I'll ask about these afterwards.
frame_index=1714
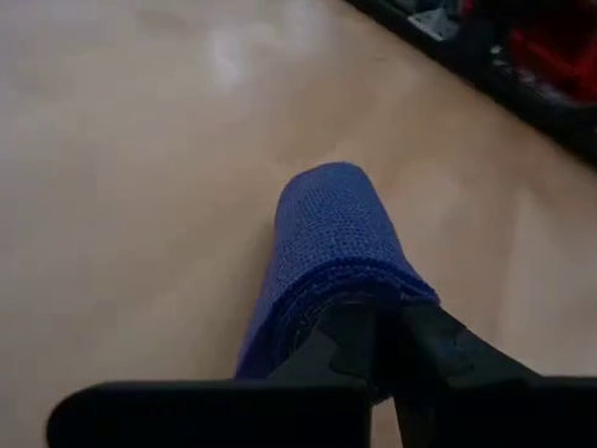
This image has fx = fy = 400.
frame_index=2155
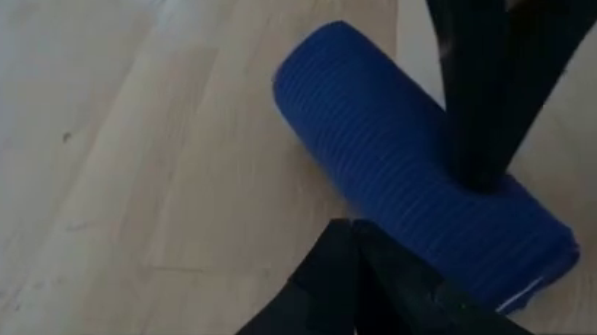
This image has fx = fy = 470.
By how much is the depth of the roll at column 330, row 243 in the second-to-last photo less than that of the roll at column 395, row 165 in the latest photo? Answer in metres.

0.040

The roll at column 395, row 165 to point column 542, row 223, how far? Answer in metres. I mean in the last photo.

0.043

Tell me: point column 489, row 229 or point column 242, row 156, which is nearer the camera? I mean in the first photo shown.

point column 242, row 156

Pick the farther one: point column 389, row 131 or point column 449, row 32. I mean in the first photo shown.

point column 449, row 32

